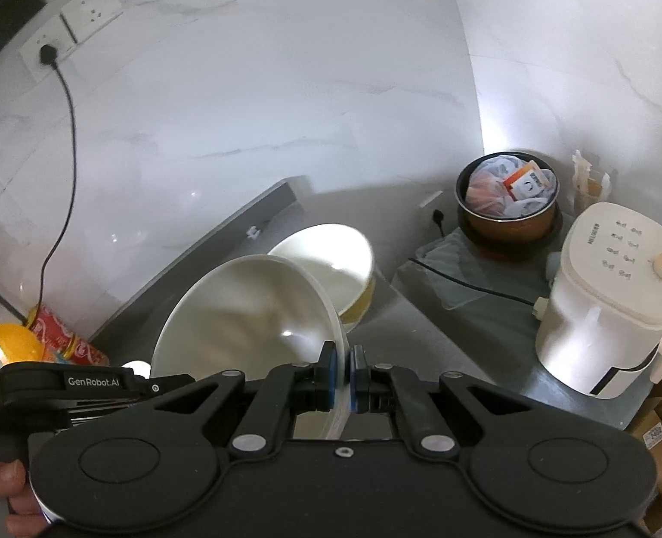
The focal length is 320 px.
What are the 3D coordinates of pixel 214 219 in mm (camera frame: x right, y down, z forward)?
(-208, -89, 542)

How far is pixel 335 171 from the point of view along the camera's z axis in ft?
2.014

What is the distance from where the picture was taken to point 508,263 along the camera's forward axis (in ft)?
1.914

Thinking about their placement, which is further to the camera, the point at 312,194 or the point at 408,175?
the point at 408,175

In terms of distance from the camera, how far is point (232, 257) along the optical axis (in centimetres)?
55.8

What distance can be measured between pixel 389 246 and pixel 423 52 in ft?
1.571

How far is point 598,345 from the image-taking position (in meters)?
0.293

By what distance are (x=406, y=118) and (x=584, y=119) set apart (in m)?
0.397

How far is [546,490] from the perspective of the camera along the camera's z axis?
3.4 centimetres

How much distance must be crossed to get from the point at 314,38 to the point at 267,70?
0.104m

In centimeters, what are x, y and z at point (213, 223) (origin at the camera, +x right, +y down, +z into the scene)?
(-21.2, -8.1, 54.4)

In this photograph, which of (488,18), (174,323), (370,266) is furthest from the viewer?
(488,18)

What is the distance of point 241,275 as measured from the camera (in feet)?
0.611

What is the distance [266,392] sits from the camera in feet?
0.255

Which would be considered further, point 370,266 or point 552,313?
point 552,313

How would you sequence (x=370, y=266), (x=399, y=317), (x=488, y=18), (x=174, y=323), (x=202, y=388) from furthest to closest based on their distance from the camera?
(x=488, y=18) → (x=399, y=317) → (x=370, y=266) → (x=174, y=323) → (x=202, y=388)

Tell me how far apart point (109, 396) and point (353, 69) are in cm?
60.2

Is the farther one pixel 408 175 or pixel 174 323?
pixel 408 175

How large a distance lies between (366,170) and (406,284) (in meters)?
0.260

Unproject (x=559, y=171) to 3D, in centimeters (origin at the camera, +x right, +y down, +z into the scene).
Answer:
(54.2, -23.6, 59.5)

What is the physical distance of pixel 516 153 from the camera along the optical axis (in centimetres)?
59.7

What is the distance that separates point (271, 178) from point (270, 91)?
0.523 ft

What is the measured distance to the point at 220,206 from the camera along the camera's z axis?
535mm
